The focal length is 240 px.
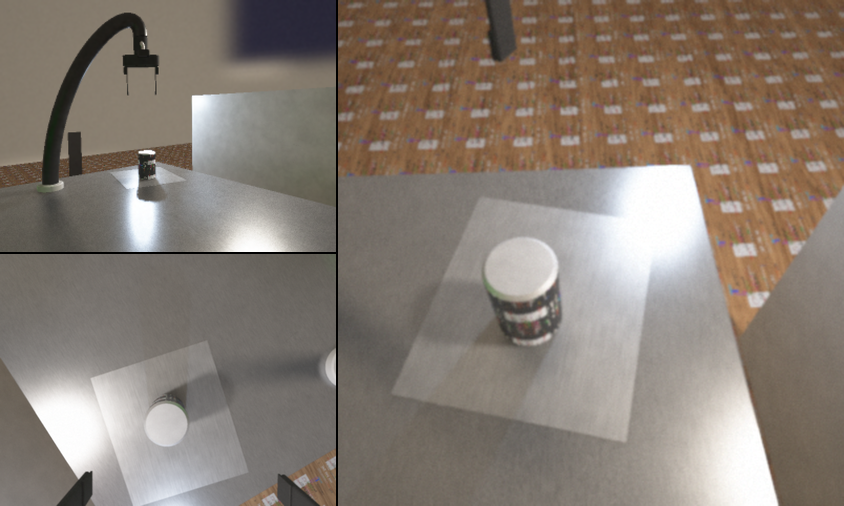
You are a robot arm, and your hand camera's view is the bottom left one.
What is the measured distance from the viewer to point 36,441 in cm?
88.2

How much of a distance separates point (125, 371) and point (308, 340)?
375mm

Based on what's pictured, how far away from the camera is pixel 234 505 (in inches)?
19.50

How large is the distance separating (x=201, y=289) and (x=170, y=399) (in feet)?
0.780

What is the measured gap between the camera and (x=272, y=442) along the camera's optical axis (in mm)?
489

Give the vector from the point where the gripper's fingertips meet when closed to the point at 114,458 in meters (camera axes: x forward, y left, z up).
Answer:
(0.355, 0.122, -0.101)

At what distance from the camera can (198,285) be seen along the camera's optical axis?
1.571ft

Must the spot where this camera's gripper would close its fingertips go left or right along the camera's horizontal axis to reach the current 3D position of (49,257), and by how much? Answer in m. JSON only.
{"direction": "left", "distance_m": 0.250}

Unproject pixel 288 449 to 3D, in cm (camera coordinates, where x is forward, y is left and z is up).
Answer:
(48.9, -24.7, -14.4)

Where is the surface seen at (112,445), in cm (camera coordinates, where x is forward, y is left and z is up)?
(49.4, 11.6, -13.5)

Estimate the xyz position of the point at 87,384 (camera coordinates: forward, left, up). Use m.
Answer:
(0.490, 0.165, -0.008)

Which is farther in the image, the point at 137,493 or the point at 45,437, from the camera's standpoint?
the point at 45,437

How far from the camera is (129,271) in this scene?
48.0 centimetres

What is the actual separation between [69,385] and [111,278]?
232 millimetres

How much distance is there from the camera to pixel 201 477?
49.3 cm

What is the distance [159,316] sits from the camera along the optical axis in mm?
482

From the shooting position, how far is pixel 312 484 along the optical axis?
3.884 feet

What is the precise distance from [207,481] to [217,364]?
241mm

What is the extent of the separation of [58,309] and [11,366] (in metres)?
0.152

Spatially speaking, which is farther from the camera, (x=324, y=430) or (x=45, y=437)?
(x=45, y=437)

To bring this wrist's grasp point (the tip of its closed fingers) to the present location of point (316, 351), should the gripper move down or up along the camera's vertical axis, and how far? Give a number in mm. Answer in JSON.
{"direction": "up", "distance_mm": 119}

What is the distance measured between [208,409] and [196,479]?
148 mm

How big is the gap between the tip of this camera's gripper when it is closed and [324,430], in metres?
0.466

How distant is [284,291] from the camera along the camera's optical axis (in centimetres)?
47.7
